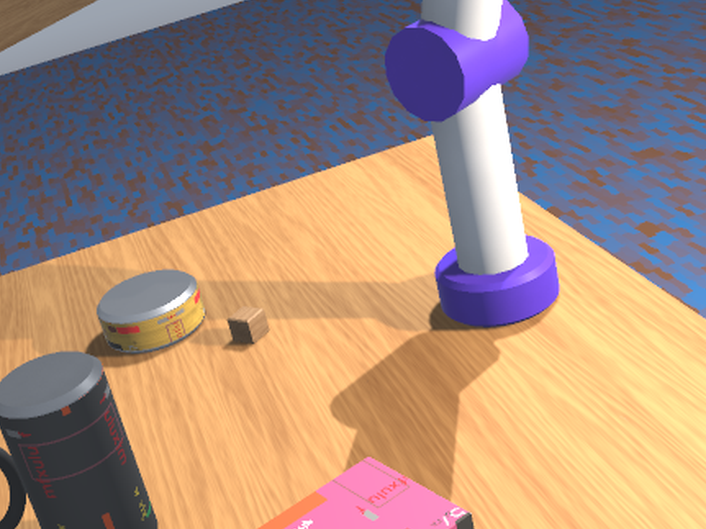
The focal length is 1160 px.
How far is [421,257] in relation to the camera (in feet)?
3.155

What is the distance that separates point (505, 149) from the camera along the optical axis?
0.804m

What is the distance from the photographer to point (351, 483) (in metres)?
0.478

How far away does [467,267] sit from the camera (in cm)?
84.0

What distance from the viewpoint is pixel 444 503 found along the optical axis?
454mm

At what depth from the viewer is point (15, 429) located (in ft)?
2.042

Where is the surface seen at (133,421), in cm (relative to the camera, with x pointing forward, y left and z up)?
(82.1, 15.7, -11.3)

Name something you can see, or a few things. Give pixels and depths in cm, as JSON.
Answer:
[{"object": "can", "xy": [76, 464], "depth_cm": 63.2}, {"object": "block", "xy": [248, 325], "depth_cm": 88.0}]

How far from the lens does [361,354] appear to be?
840 millimetres

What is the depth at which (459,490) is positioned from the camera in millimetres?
676
